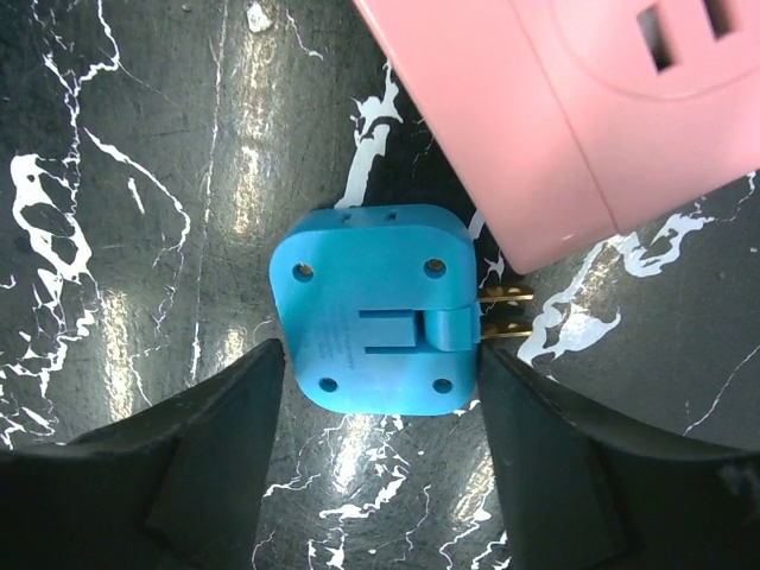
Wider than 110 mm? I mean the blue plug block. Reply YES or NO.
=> NO
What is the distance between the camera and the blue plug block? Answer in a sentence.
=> I'd say 122 mm.
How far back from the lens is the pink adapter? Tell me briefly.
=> Somewhere near 59 mm.
